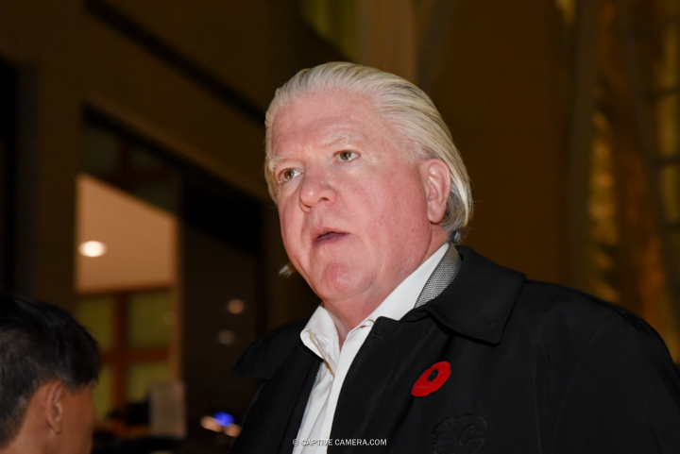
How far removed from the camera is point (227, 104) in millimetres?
6754

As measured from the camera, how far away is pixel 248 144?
7.00 m

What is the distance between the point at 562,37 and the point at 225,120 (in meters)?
9.09

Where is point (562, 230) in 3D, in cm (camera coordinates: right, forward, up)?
(359, 1329, -6)

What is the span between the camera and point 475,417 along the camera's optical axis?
1.25 m

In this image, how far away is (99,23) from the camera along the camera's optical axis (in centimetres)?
534

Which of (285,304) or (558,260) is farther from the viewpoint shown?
(558,260)

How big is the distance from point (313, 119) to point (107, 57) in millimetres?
4082

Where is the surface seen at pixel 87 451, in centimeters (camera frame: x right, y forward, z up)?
(-64, 208, -57)

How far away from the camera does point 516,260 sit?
37.9ft

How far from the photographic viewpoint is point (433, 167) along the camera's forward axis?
167 cm

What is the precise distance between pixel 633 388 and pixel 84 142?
482 cm

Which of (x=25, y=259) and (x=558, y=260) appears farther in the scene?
(x=558, y=260)

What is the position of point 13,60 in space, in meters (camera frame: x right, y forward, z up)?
(-1.83, 4.62, 0.93)

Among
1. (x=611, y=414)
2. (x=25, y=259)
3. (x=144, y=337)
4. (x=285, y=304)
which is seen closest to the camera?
(x=611, y=414)

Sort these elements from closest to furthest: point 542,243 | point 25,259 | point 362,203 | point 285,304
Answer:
point 362,203
point 25,259
point 285,304
point 542,243

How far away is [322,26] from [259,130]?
166 cm

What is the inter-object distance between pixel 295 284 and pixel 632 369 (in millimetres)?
6469

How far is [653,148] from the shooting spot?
14.1 metres

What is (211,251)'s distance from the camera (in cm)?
721

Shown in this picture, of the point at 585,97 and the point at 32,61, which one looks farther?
the point at 585,97

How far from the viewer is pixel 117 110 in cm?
546

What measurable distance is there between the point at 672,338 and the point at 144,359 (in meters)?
8.87
